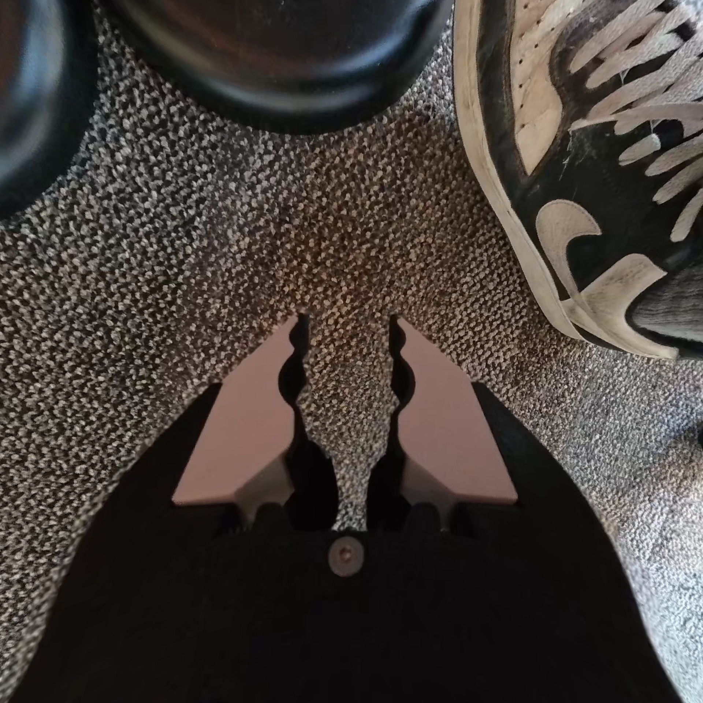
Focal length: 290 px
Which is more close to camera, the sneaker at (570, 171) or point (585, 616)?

point (585, 616)

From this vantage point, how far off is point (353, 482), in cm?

It's about 25.3 cm away.

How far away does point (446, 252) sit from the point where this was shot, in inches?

Close to 9.5 in.

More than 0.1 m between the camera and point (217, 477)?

No.

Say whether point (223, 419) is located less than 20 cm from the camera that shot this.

Yes.

